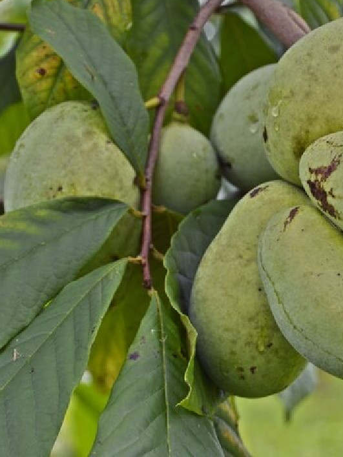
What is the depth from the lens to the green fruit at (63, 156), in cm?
101.8
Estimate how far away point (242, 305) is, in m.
0.947
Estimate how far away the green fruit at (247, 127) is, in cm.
106.6
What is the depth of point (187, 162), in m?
1.060
